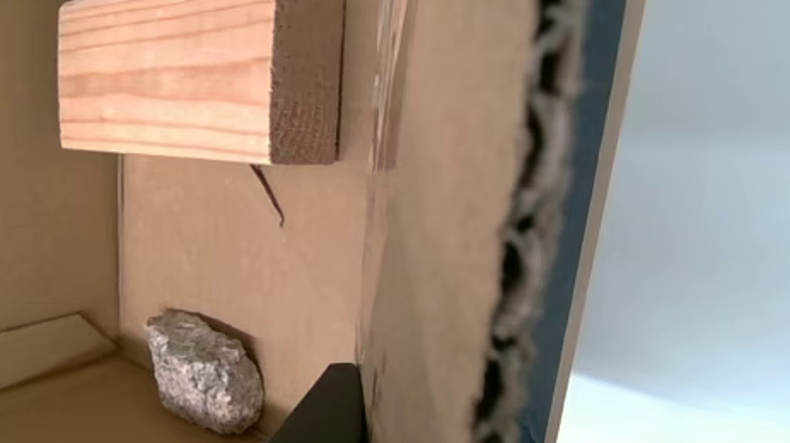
Give an estimate of the overall length of the rock.
[A] 6.2 cm
[B] 3.0 cm
A
If I drew a straight line from the wooden block at (212, 65) to the rock at (209, 379), how long would it be?
[A] 8.1 cm
[B] 13.0 cm
B
In terms of distance to the camera, which is greater: the wooden block or the rock?
[A] the wooden block
[B] the rock
B
